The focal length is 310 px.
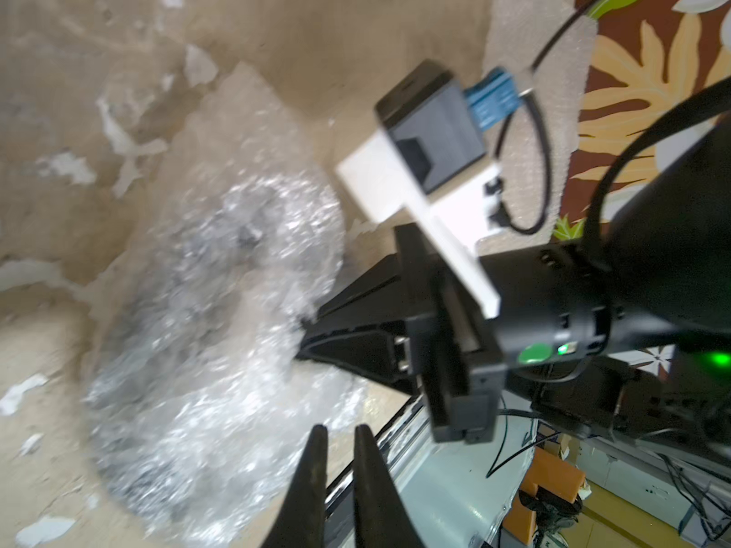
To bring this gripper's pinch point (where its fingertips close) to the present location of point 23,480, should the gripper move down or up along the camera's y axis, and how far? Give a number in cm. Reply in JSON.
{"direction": "down", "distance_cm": 2.4}

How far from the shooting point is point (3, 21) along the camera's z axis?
0.269 feet

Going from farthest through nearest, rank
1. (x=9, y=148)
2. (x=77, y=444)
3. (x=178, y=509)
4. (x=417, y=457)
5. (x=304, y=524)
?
1. (x=417, y=457)
2. (x=178, y=509)
3. (x=77, y=444)
4. (x=9, y=148)
5. (x=304, y=524)

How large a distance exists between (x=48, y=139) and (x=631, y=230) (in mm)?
220

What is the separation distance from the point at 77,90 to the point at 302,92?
0.096m

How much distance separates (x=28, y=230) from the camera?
0.094m

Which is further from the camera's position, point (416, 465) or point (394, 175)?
point (416, 465)

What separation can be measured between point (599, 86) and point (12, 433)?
28.45 inches

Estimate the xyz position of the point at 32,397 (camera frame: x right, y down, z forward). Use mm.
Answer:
(-123, 43, 104)

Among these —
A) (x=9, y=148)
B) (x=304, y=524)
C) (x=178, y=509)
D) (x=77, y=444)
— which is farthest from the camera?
(x=178, y=509)

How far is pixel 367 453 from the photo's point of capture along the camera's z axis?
0.081 m

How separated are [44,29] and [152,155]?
43mm

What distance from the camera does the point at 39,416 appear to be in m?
0.107

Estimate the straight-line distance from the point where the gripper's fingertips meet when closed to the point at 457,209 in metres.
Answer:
0.091

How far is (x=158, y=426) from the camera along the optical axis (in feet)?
0.433

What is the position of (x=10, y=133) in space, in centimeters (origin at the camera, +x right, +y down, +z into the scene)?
(-11.2, -4.2, 8.7)

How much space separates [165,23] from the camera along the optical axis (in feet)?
0.363

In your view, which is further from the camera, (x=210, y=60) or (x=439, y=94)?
(x=210, y=60)

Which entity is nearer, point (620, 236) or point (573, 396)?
point (620, 236)

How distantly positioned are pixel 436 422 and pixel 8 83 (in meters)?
0.205

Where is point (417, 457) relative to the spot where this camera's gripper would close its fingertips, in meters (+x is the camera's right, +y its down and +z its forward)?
(0.065, 0.145, 0.260)

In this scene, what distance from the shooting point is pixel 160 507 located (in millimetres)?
145

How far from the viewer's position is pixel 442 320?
15.6cm

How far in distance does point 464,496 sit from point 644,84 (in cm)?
64.3

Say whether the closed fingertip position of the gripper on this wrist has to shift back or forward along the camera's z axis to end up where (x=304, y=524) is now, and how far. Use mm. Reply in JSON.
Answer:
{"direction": "back", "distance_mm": 36}

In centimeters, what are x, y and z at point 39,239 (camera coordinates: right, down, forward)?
(-11.3, -1.1, 9.7)

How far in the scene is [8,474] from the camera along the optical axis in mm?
103
